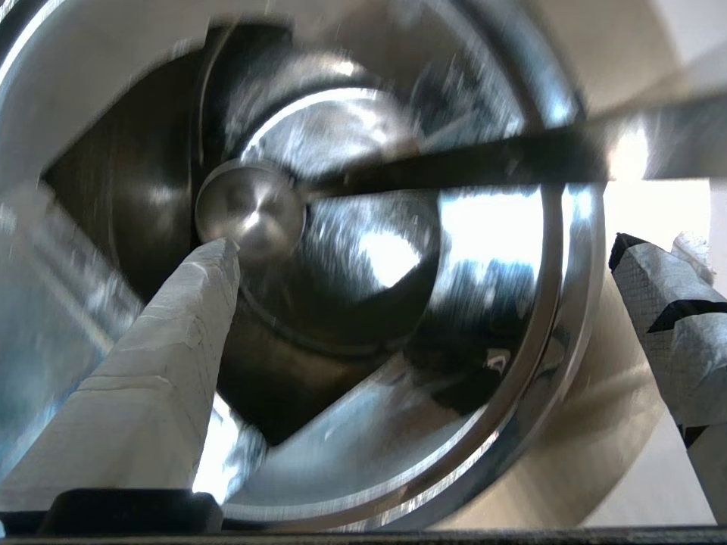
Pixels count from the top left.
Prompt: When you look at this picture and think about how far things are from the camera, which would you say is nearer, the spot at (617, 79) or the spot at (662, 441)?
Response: Between the spot at (617, 79) and the spot at (662, 441), the lens is nearest to the spot at (617, 79).

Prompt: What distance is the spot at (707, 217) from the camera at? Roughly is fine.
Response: From the lens, the spot at (707, 217) is about 0.16m away.

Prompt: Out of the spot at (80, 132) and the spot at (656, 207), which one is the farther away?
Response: As for the spot at (80, 132) and the spot at (656, 207), the farther away is the spot at (80, 132).

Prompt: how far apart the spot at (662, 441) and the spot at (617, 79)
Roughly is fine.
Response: The distance from the spot at (662, 441) to the spot at (617, 79) is 0.13m.

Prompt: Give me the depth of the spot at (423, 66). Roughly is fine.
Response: The camera depth at the spot at (423, 66) is 0.16m.

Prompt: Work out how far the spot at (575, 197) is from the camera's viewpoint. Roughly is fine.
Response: The distance between the lens and the spot at (575, 197) is 0.16m.

